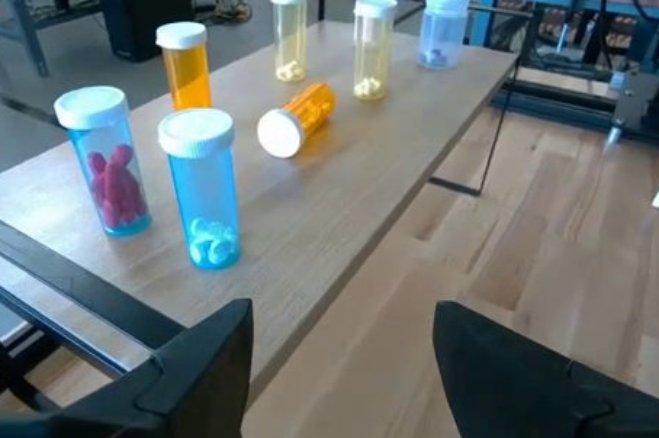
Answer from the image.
> Please tell me whether the yellow bottle seen at x=288, y=124 or the white cap seen at x=92, y=108 is farther from the camera.
the yellow bottle
> How wide is the white cap seen at x=92, y=108 where the fingers would close on it?
2.7 centimeters
